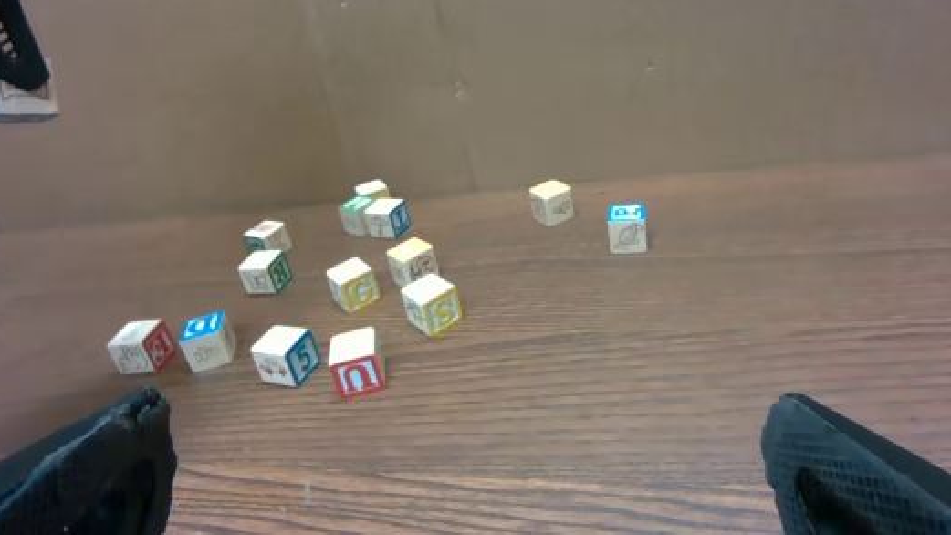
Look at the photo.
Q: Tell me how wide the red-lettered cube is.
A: 3.2 centimeters
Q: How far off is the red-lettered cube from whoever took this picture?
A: 37.4 centimeters
